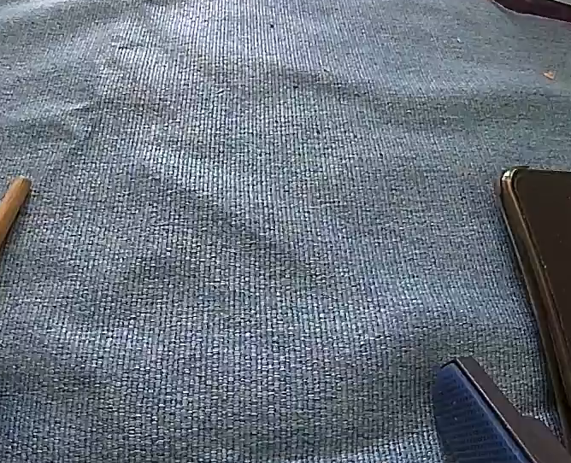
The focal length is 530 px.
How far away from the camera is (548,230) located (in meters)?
0.136

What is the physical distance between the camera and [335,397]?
0.114 m

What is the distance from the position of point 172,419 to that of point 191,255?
42mm

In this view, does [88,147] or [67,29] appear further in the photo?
[67,29]

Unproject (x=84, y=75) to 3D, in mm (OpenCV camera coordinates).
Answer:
(-67, -53, 163)

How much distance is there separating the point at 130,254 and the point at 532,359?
0.107 metres

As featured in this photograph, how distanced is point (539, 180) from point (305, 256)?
0.251 ft

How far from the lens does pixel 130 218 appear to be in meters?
0.134

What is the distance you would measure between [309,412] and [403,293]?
0.128 ft

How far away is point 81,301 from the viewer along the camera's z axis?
11.9cm

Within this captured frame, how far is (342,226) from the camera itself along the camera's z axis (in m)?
0.139

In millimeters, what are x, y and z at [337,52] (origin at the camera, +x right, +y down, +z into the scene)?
(20, -64, 182)

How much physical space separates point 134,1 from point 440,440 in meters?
0.187

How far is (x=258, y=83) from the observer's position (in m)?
0.168

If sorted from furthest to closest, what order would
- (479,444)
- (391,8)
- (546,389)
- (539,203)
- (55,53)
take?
1. (391,8)
2. (55,53)
3. (539,203)
4. (546,389)
5. (479,444)

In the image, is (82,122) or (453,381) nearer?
(453,381)

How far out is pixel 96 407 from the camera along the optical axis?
0.346 ft

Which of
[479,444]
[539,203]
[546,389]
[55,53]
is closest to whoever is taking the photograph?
[479,444]

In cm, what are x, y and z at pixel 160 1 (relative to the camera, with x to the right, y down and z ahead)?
(-4.8, -9.2, 19.1)

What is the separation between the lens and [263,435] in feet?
0.352

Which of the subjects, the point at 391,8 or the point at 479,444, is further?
the point at 391,8

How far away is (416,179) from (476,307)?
42mm

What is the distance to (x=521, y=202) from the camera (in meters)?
0.140
